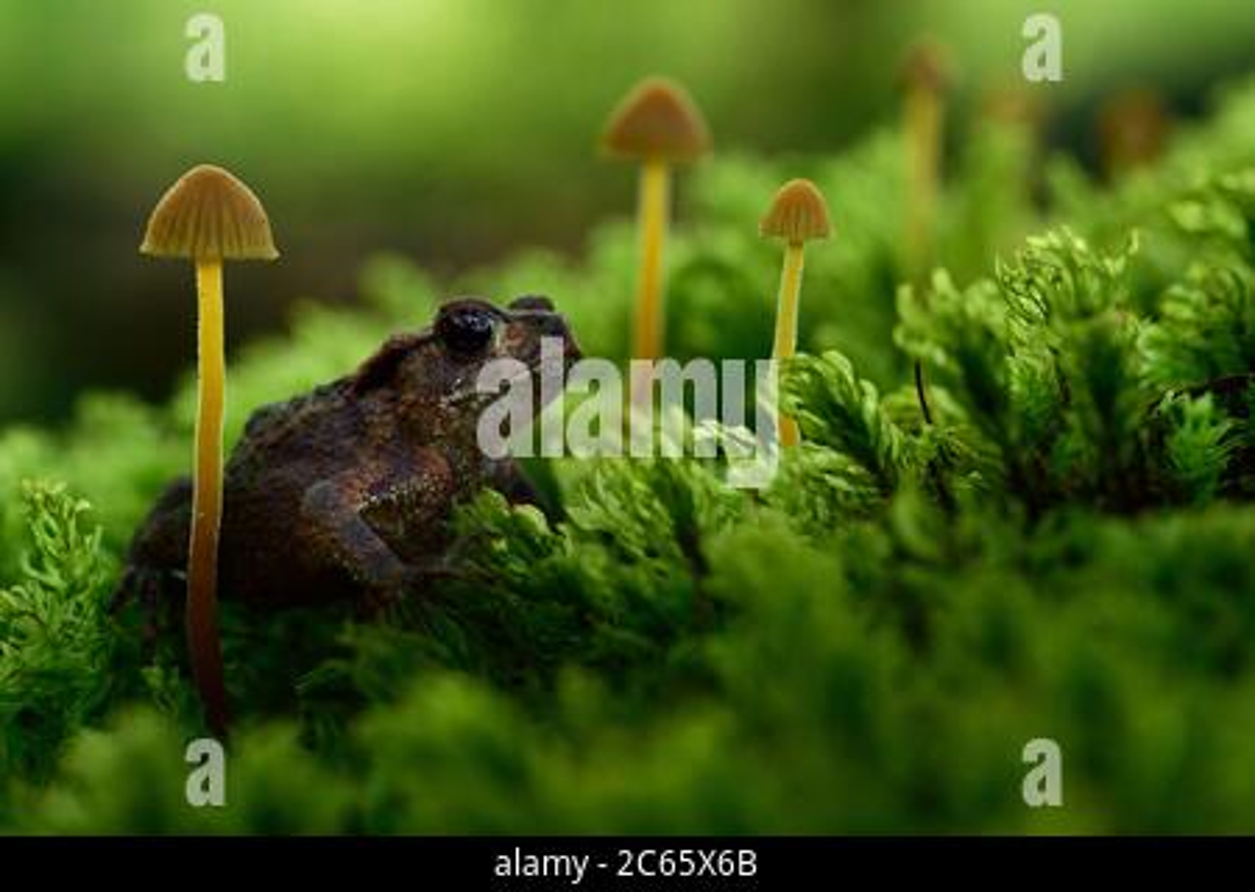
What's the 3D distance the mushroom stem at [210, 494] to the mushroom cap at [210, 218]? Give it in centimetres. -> 2.1 centimetres
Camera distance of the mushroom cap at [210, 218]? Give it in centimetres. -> 16.8 centimetres
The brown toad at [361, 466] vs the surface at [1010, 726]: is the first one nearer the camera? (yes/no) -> no
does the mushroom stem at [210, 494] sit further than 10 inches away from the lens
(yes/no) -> no
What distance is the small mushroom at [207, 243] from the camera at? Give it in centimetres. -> 16.8 centimetres
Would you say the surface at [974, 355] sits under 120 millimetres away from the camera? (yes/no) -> no
